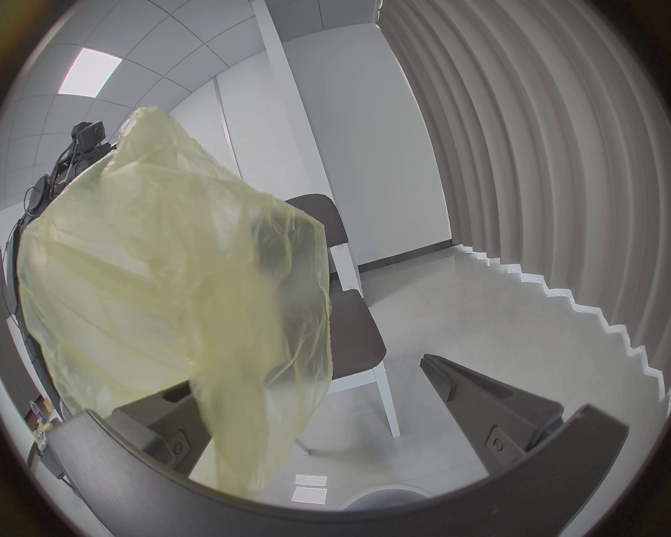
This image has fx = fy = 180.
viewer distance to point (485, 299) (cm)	93
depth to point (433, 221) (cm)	181
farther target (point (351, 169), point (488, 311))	point (351, 169)
